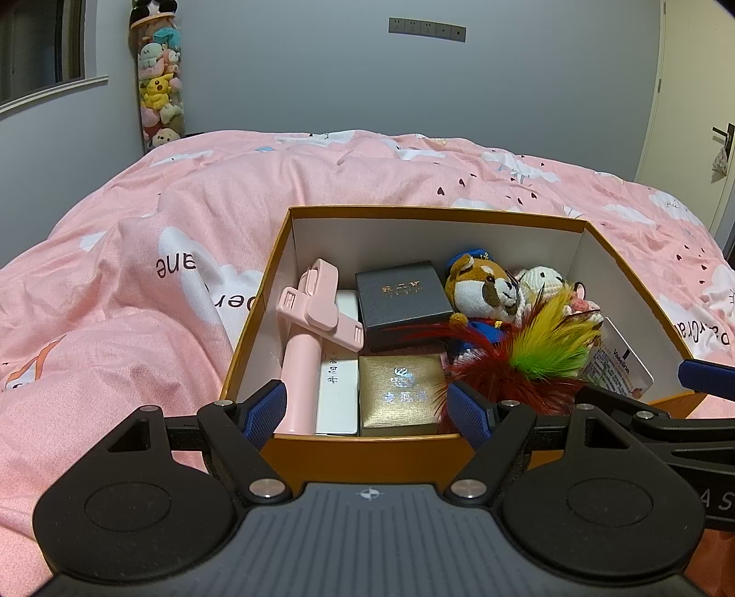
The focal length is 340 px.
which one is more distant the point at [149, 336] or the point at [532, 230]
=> the point at [532, 230]
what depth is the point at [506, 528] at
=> 0.047 metres
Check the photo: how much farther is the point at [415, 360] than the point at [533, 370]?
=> 0.036 metres
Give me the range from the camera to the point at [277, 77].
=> 1.530 metres
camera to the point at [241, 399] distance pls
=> 0.162 metres
